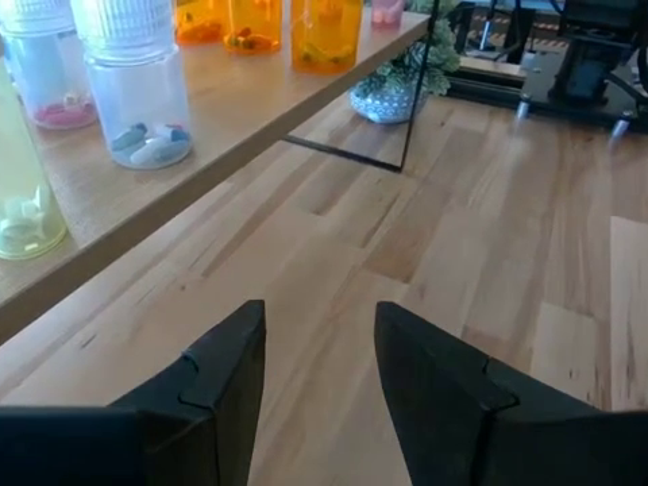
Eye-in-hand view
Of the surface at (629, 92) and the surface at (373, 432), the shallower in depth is the surface at (373, 432).
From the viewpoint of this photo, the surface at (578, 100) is 55.6 cm away.
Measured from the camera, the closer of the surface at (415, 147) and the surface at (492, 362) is the surface at (492, 362).
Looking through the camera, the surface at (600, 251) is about 37.3 cm away.
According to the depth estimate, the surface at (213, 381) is 6.4 cm from the camera.
